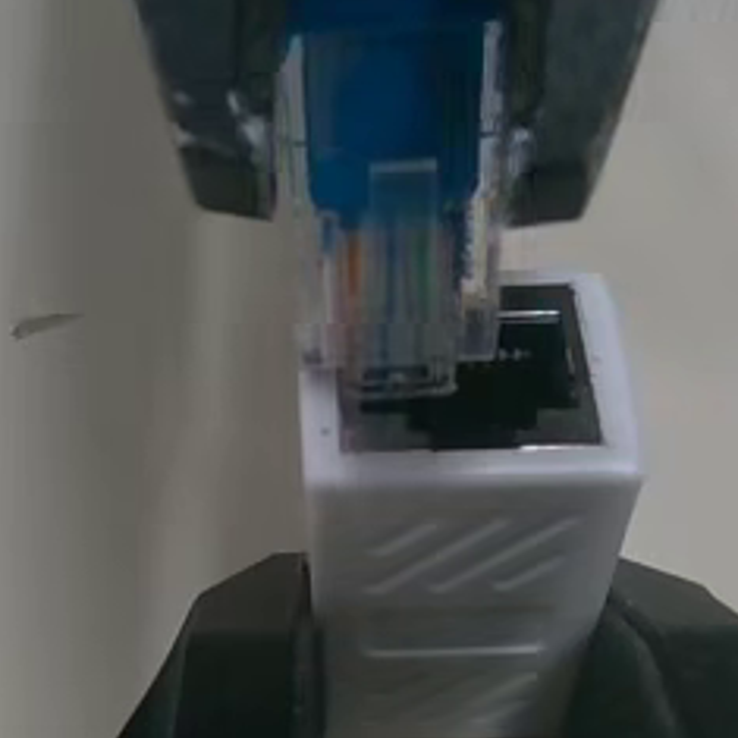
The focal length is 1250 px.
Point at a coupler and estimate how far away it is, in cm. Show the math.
Location: (469, 544)
Edge pixels: (310, 518), (636, 499)
Apparent span = sqrt((636 - 310)**2 + (518 - 499)**2) = 327 px
True span ~ 2.0 cm
Distance from the camera = focal length * true span / apparent span = 1250 * 2.0 / 327 = 7.6 cm
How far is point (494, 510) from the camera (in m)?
0.074
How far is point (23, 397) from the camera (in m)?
0.122
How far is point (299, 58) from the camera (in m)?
0.065
